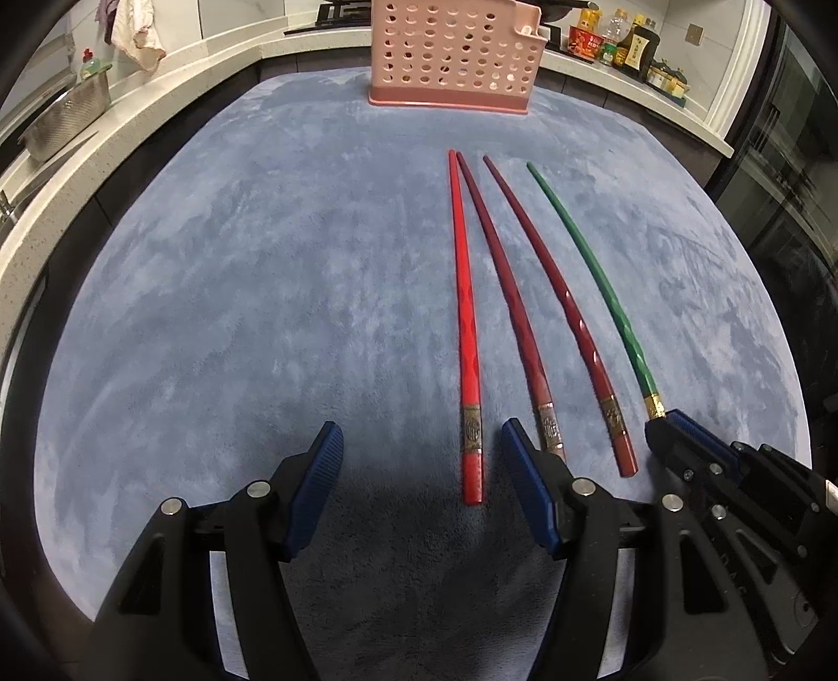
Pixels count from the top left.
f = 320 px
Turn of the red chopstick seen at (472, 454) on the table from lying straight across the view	90°
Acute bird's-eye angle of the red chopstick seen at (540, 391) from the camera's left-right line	78°
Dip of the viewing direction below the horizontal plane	62°
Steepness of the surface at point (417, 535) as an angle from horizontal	0°
